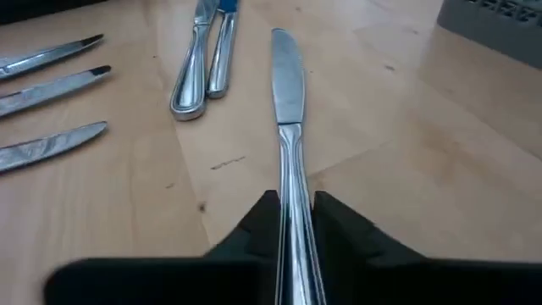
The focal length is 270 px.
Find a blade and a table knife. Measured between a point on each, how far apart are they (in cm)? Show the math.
Blade: pixel (289, 79), depth ≈ 17.2 cm
Table knife: pixel (218, 75), depth ≈ 18.0 cm
Offset across the image ≈ 4.6 cm
Depth offset = 18.0 - 17.2 = 0.8 cm
Straight-line distance = √(offset across the image² + depth offset²) = √(4.6² + 0.8²) = 4.7 cm
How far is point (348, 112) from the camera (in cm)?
15.8
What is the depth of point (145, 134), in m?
0.15
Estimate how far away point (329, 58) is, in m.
0.19
